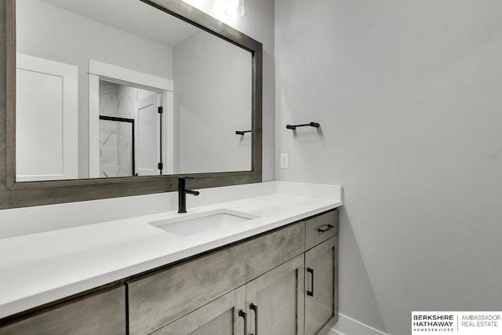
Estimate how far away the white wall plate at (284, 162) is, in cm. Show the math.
Edge pixels: (284, 153), (284, 169)
Real size ≈ 12.1 cm
Apparent size = 169 - 153 = 16 px
Focal length ≈ 260 px
Depth = focal length * real size / apparent size = 260 * 12.1 / 16 = 196.6 cm
